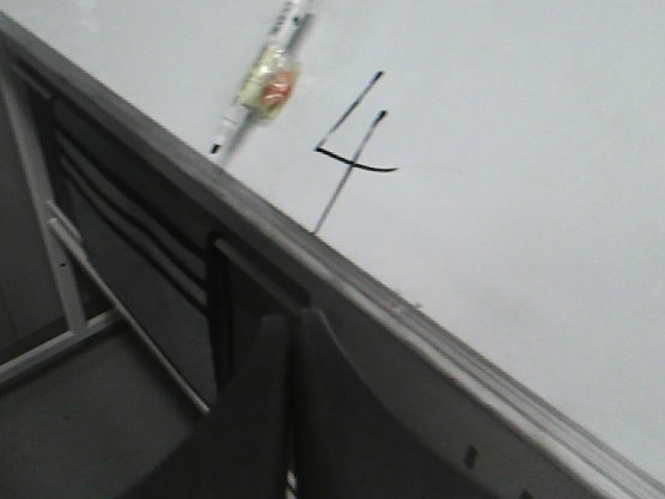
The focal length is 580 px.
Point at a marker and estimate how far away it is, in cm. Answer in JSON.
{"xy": [266, 89], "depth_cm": 39.6}
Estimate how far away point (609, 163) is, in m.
0.279
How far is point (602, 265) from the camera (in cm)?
26.7
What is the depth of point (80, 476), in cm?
117.2
